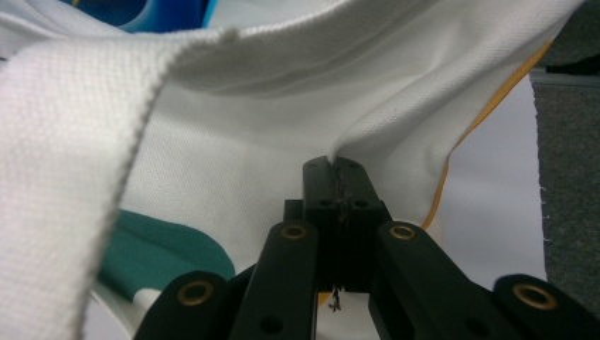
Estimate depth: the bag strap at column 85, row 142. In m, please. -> 0.067 m
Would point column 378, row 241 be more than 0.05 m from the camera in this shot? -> yes
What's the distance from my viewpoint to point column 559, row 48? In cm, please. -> 111.6 cm
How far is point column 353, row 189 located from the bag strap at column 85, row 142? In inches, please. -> 2.6 in
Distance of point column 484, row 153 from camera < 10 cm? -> no
